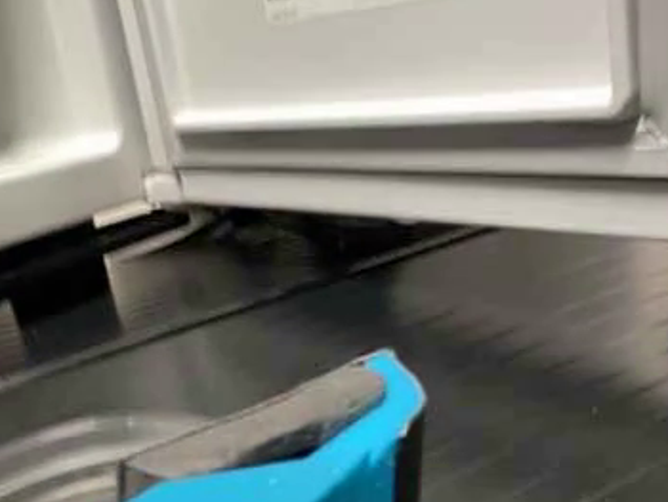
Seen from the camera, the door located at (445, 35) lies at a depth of 0.31 m.
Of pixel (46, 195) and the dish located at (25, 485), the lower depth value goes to the dish located at (25, 485).
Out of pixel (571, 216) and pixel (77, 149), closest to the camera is pixel (571, 216).
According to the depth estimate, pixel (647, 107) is 0.26 m from the camera.
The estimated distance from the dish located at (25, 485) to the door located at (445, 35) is 0.20 m.
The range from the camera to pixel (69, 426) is 0.29 m.
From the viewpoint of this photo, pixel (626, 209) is 0.28 m away.
